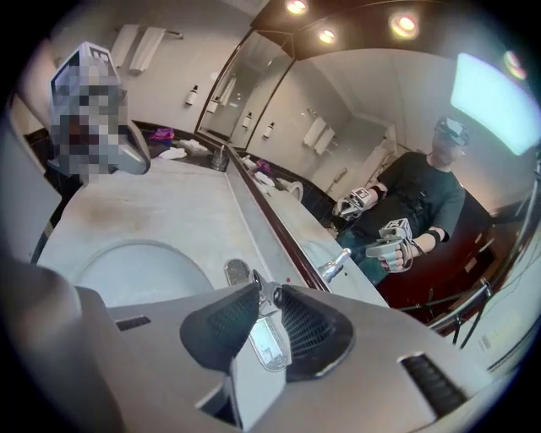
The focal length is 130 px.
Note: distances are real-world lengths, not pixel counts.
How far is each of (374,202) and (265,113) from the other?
4.040 feet

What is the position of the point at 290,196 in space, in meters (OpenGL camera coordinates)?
(0.150, 0.183, -1.028)

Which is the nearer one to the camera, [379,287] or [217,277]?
[217,277]

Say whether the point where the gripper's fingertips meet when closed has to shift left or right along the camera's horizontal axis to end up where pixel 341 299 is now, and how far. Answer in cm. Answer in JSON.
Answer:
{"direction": "right", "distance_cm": 5.2}

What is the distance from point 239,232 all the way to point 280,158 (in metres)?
1.32

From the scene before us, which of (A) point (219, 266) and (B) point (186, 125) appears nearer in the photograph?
(A) point (219, 266)

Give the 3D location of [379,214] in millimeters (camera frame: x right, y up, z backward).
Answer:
(590, 25, -577)

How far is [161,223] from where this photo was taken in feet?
0.94

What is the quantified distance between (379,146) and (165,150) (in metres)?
2.08

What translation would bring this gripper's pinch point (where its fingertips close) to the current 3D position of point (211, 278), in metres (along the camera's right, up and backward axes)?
(-0.130, -0.083, -0.153)

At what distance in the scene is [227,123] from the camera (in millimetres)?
1039

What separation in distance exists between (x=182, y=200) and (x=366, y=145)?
6.391ft

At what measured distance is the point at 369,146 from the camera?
48.93 inches

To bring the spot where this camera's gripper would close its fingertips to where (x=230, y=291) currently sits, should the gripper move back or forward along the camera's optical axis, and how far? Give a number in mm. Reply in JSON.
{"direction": "back", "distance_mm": 20}

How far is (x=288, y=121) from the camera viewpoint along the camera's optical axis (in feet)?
3.85

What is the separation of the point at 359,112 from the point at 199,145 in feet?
6.59

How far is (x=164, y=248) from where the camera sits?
0.814ft

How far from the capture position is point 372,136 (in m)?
1.20

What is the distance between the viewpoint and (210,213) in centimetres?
42.4

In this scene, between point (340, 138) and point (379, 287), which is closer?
point (379, 287)

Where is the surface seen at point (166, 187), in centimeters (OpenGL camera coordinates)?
(-40.4, 12.2, -40.3)

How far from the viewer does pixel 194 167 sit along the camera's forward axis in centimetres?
64.3

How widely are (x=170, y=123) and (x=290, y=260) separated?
1.33 m

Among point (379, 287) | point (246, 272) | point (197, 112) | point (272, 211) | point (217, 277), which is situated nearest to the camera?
point (217, 277)

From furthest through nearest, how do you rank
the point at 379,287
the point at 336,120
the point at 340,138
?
the point at 340,138, the point at 336,120, the point at 379,287

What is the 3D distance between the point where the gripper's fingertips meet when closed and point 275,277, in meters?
0.24

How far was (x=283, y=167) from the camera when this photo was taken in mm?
1572
